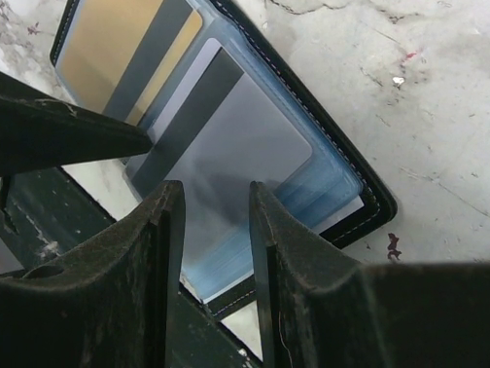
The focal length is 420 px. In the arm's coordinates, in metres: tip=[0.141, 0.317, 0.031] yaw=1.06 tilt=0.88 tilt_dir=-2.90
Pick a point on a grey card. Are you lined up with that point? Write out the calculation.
Grey card: at (245, 139)
Where the gripper would land if it went straight down: (239, 179)
Error right in the image ≈ 0.003 m
Error up in the image ≈ 0.017 m
Image right, in the arm's axes = (cos(yaw), sin(yaw)) = (cos(1.06), sin(1.06)) = (0.489, 0.872)
Image up, in the arm's axes = (-sin(yaw), cos(yaw)) = (-0.872, 0.489)
Move = error right × image right + error up × image up = 0.003 × (0.489, 0.872) + 0.017 × (-0.872, 0.489) = (-0.013, 0.011) m
New position = tip + move = (0.141, 0.317) + (-0.013, 0.011) = (0.128, 0.328) m
Distance to move = √((-0.013)² + 0.011²) = 0.017 m
Lined up (within 0.02 m)? 0.017 < 0.02, so yes
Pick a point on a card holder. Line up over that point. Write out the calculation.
Card holder: at (342, 165)
Where the gripper would land if it went straight down: (239, 179)
Error right in the image ≈ 0.040 m
Error up in the image ≈ 0.014 m
Image right, in the arm's axes = (cos(yaw), sin(yaw)) = (cos(1.06), sin(1.06)) = (0.489, 0.872)
Image up, in the arm's axes = (-sin(yaw), cos(yaw)) = (-0.872, 0.489)
Move = error right × image right + error up × image up = 0.040 × (0.489, 0.872) + 0.014 × (-0.872, 0.489) = (0.007, 0.042) m
New position = tip + move = (0.141, 0.317) + (0.007, 0.042) = (0.148, 0.359) m
Distance to move = √(0.007² + 0.042²) = 0.043 m
Lined up before the move (within 0.02 m)? 0.043 ≥ 0.02, so no
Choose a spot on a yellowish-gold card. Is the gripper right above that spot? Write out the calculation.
Yellowish-gold card: at (109, 18)
Where the gripper would land if it went straight down: (239, 179)
Error right in the image ≈ -0.069 m
Error up in the image ≈ 0.059 m
Image right, in the arm's axes = (cos(yaw), sin(yaw)) = (cos(1.06), sin(1.06)) = (0.489, 0.872)
Image up, in the arm's axes = (-sin(yaw), cos(yaw)) = (-0.872, 0.489)
Move = error right × image right + error up × image up = -0.069 × (0.489, 0.872) + 0.059 × (-0.872, 0.489) = (-0.085, -0.031) m
New position = tip + move = (0.141, 0.317) + (-0.085, -0.031) = (0.056, 0.286) m
Distance to move = √((-0.085)² + (-0.031)²) = 0.090 m
Lined up (within 0.02 m)? 0.090 ≥ 0.02, so no
